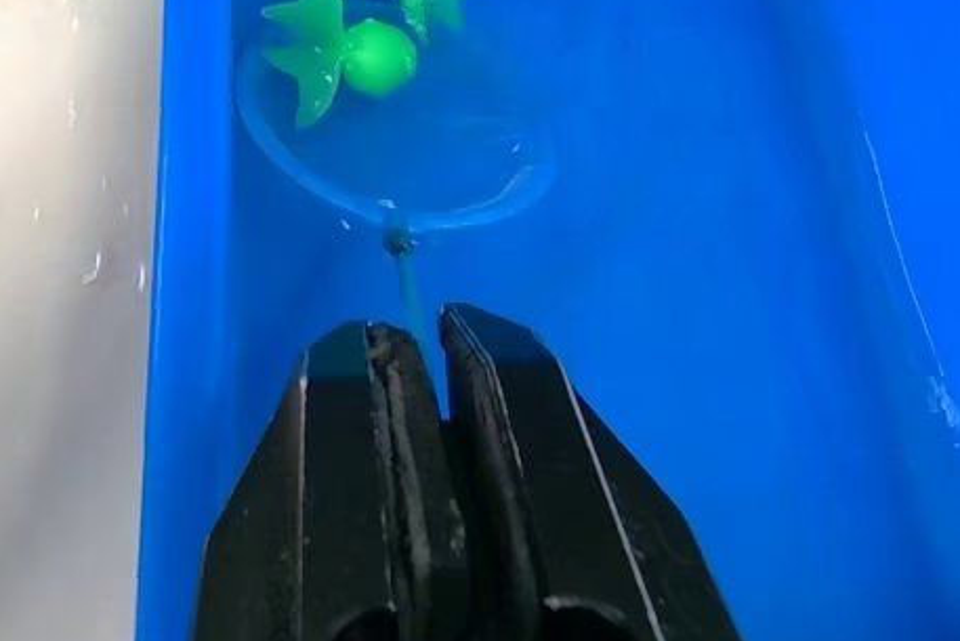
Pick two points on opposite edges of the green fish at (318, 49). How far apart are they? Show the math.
True span ≈ 3.1 cm
Edges: (271, 7), (369, 95)
Span in the image = √((369 − 271)² + (95 − 7)²) = 132 px
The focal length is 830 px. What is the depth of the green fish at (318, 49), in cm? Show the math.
Depth = focal length × true span / span in the image = 830 × 3.1 / 132 = 19.5 cm
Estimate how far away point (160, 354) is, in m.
0.11
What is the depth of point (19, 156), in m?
0.19
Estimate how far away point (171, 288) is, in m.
0.11
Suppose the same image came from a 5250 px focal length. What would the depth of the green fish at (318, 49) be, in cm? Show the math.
Depth = focal length × true span / span in the image = 5250 × 3.1 / 132 = 123.3 cm
